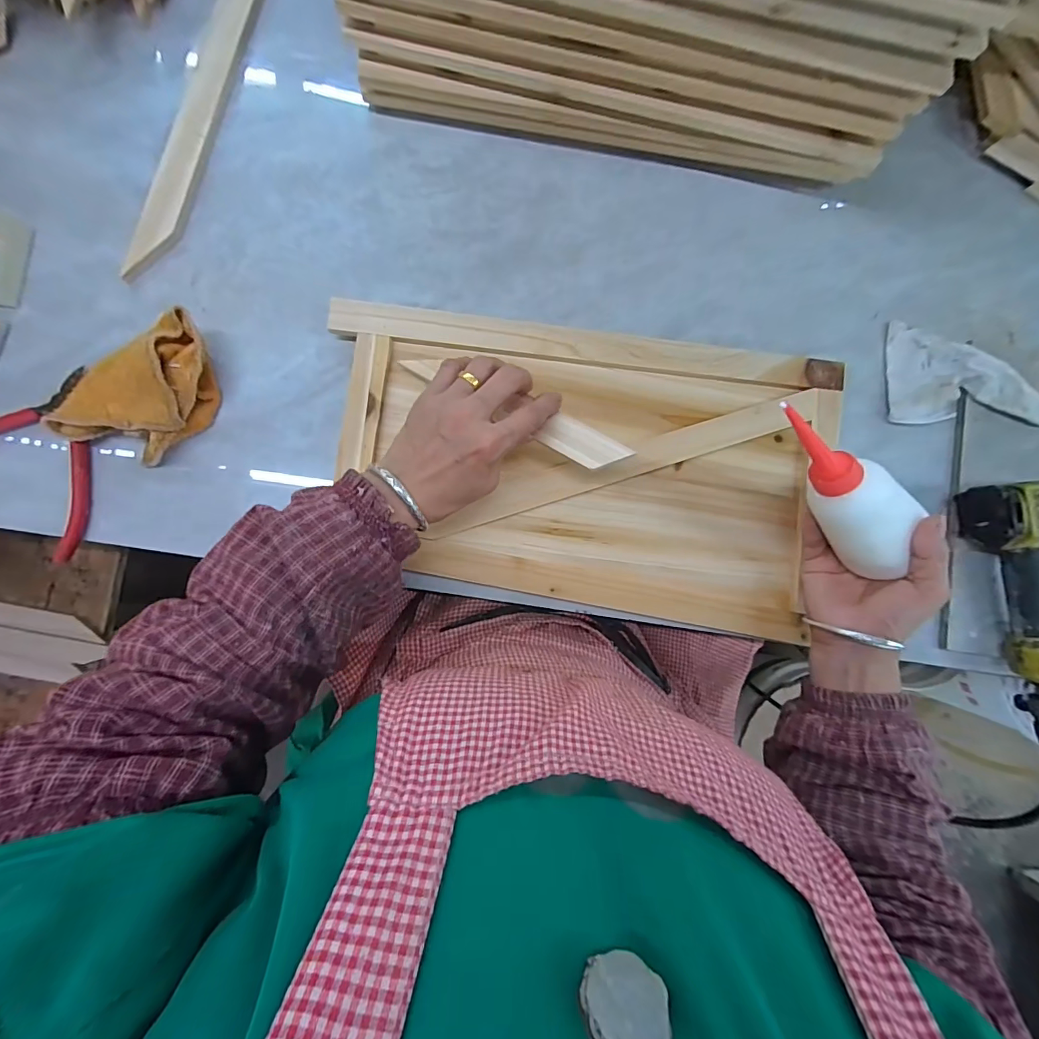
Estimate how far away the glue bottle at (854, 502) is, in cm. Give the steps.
Endpoints: (780, 403), (913, 536)
Real size ~ 13.1 cm
Apparent size = sqrt((913 - 780)**2 + (536 - 403)**2) = 188 px
Focal length ~ 450 px
Depth = focal length * real size / apparent size = 450 * 13.1 / 188 = 31.4 cm
